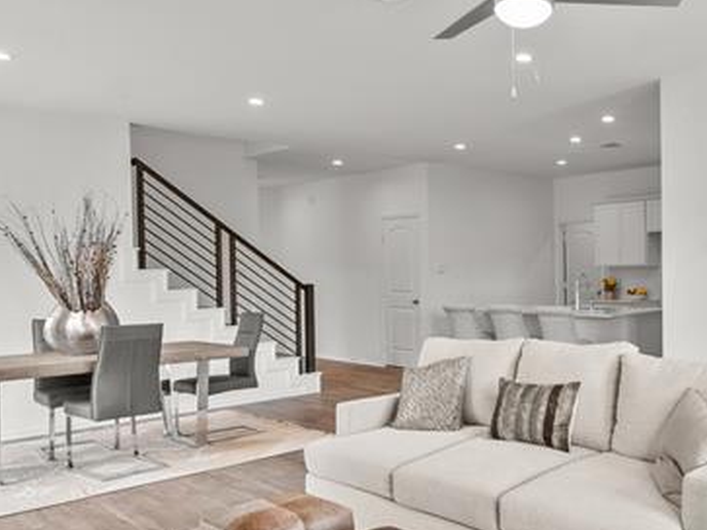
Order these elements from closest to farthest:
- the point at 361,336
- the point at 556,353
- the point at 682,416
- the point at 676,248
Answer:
the point at 682,416
the point at 556,353
the point at 676,248
the point at 361,336

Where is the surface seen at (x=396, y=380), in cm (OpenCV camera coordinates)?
(59, 133, 879)

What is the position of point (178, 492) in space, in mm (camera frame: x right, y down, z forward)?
(-914, 1328, 4820)

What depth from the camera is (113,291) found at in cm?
737

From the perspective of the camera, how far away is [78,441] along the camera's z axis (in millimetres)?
6520

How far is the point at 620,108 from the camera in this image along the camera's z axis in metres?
5.99

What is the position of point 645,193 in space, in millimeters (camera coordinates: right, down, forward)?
(3679, -918, 8855)

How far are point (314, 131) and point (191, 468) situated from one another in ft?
11.6

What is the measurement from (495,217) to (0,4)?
21.4ft

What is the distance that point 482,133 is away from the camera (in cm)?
737

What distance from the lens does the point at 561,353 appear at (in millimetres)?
3336

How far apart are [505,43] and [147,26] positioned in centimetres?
196

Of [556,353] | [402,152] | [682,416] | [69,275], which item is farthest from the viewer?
[402,152]

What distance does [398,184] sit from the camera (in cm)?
998

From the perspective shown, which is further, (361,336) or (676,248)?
(361,336)

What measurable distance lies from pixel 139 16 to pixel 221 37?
1.50ft

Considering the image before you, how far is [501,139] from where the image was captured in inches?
300

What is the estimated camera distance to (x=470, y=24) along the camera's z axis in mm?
3087

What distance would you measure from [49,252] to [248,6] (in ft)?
12.2

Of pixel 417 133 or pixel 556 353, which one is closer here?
pixel 556 353

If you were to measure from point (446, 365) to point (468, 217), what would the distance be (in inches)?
243

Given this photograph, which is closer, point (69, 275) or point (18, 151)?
point (69, 275)

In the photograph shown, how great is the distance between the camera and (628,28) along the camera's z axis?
403 centimetres
